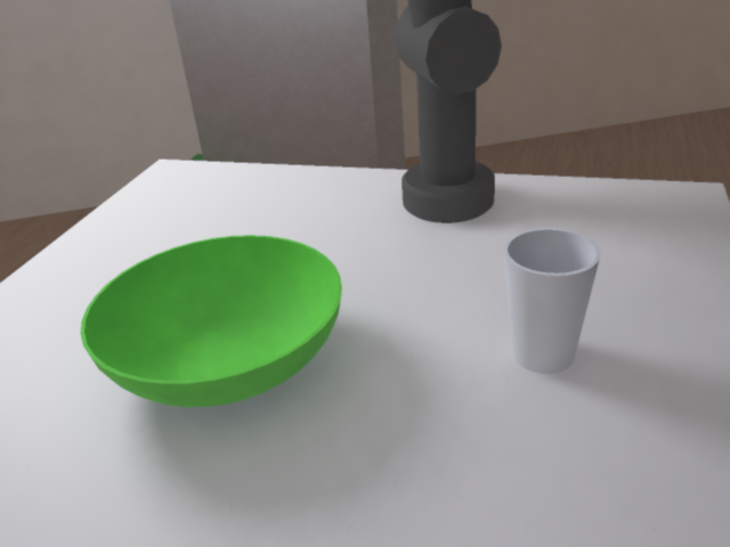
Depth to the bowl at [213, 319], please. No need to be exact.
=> 60 centimeters
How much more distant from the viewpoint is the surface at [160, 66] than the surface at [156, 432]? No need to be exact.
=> 206 centimeters
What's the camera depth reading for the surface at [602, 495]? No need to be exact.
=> 42 centimeters
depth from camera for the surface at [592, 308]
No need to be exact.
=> 59 centimeters
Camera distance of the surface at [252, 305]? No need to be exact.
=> 61 centimeters
